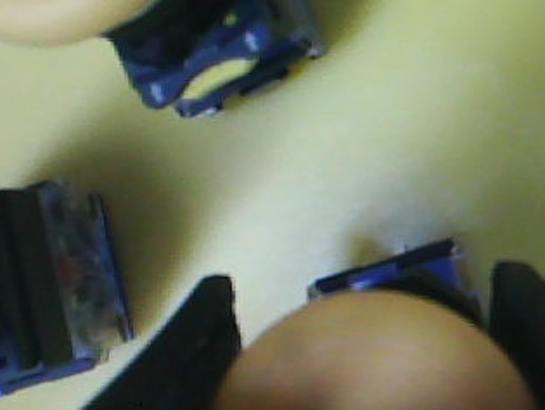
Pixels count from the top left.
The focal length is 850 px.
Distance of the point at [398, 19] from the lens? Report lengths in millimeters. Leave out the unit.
172
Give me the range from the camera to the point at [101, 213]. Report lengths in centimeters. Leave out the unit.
18.6
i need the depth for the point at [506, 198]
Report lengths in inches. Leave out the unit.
6.5
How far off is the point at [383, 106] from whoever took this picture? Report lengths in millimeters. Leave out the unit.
172
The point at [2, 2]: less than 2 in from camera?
no
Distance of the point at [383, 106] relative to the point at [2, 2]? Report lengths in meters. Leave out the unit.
0.084
